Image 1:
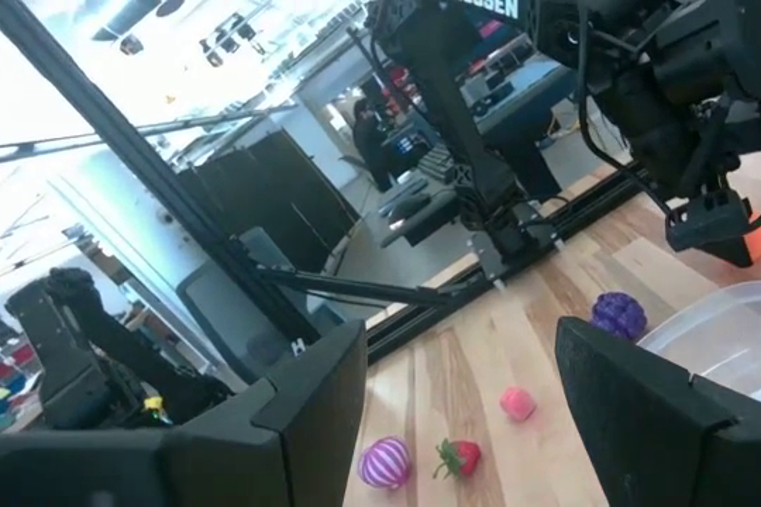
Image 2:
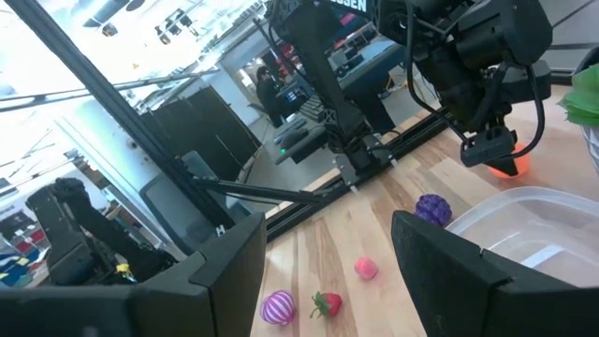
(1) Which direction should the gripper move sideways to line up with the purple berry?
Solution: right
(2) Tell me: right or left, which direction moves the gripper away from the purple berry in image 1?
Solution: left
